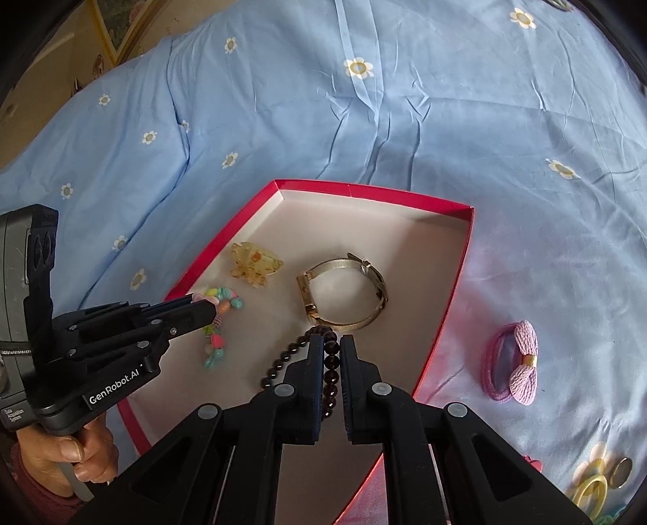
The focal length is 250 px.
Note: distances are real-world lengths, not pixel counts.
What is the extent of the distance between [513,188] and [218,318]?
0.965 ft

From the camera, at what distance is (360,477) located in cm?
10.1

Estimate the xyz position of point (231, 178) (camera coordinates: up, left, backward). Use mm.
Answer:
(187, 183, -418)

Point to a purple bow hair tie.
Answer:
(516,363)

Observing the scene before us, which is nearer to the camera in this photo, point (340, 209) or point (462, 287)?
point (462, 287)

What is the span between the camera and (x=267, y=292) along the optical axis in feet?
0.664

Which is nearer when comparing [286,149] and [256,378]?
[256,378]

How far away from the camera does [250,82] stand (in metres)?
0.383

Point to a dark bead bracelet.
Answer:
(282,355)

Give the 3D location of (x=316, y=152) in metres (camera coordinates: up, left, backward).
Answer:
(0.200, 0.020, -0.364)

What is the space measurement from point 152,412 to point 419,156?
37.9cm

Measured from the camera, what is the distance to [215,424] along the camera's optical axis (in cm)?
5.9

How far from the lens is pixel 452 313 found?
15.0cm

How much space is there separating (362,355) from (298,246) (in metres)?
0.119

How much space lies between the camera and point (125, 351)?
0.295 ft

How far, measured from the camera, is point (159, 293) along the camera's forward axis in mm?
293

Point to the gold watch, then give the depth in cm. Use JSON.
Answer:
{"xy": [344, 294], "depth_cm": 18.0}

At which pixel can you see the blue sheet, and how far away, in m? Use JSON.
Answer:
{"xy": [404, 101], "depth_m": 0.292}

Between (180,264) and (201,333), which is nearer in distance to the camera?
(201,333)

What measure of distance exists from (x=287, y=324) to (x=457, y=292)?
0.125 meters

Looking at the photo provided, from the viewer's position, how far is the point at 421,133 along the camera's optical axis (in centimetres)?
28.9
